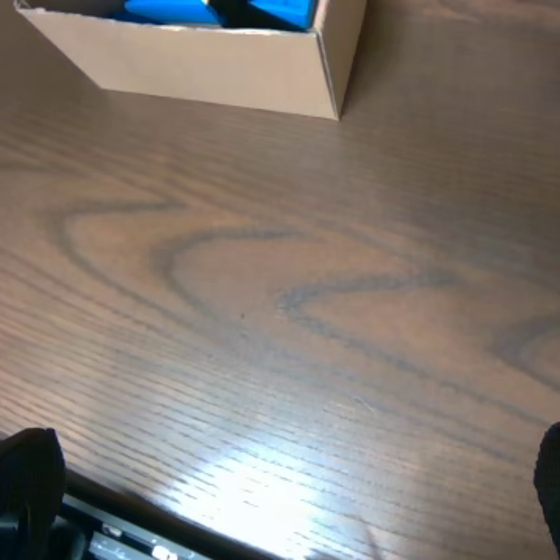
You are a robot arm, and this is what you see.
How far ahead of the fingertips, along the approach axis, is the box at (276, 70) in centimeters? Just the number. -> 25.3
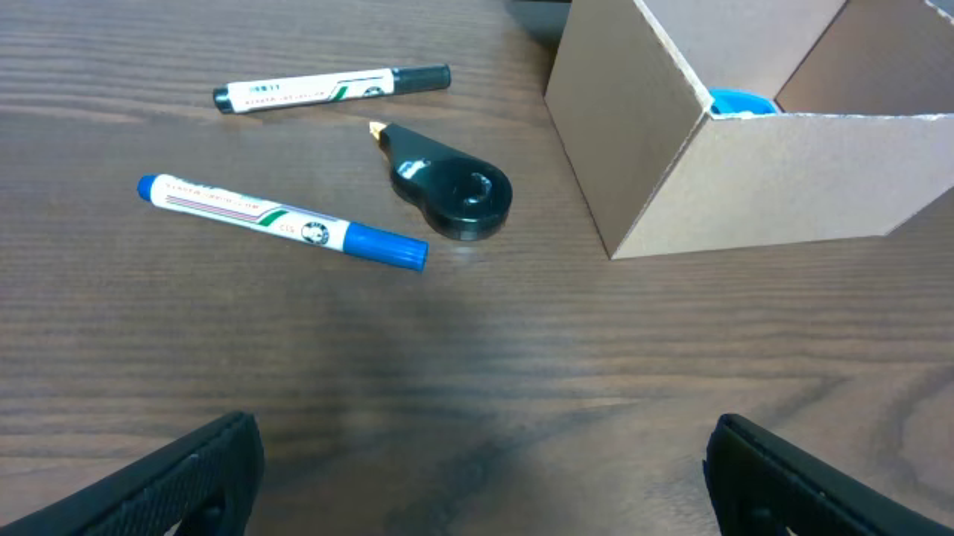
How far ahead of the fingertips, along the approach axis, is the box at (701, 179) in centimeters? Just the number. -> 13.6
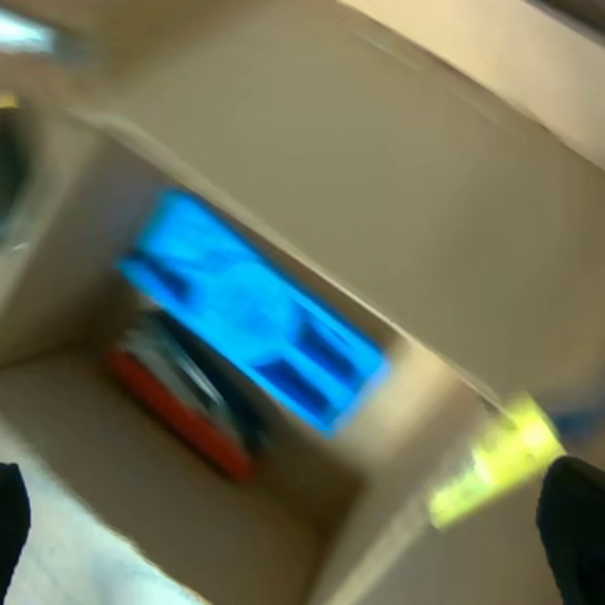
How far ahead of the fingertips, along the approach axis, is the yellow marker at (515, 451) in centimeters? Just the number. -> 7.6
